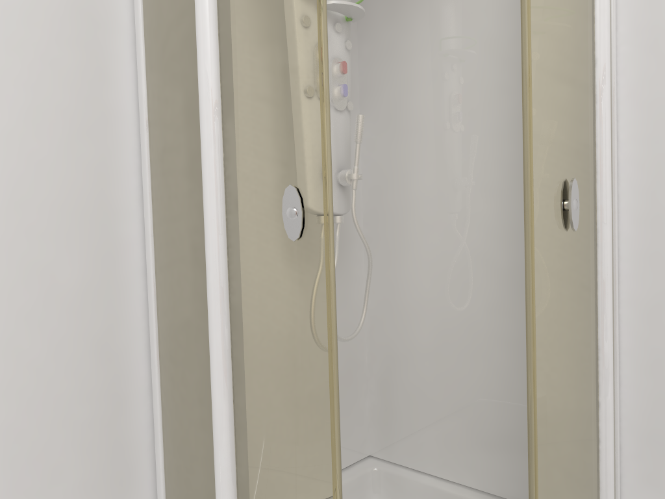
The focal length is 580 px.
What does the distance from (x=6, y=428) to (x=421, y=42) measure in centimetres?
158

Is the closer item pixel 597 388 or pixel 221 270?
pixel 221 270

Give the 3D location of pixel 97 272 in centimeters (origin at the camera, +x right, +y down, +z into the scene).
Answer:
(-56, 6, 138)

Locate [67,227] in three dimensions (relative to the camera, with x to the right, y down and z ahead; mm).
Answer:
(-608, -50, 1323)

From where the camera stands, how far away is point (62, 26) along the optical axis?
4.30 ft

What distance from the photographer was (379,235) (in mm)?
2026

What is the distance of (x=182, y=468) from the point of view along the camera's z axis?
1.35m

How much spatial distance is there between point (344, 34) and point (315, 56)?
665 millimetres

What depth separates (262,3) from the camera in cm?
112

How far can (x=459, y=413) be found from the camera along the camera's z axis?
1.85m

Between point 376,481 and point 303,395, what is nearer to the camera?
point 303,395

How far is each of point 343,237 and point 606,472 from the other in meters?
1.05

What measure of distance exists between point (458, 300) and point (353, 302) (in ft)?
1.27

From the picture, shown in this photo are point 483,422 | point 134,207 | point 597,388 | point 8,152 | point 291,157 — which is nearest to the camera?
point 291,157

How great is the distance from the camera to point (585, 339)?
1265 mm

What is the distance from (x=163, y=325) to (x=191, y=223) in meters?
0.29

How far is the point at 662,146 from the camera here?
4.70ft

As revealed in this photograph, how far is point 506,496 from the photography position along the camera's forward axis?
1.75 m

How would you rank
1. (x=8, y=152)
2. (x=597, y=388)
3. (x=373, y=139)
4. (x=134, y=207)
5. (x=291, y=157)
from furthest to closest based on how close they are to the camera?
1. (x=373, y=139)
2. (x=134, y=207)
3. (x=597, y=388)
4. (x=8, y=152)
5. (x=291, y=157)

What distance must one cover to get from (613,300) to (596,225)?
0.90 ft

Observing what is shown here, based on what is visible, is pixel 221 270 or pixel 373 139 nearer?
pixel 221 270

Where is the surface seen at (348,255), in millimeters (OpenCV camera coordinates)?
(56, 19, 2017)

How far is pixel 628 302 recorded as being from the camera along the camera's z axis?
1.50m
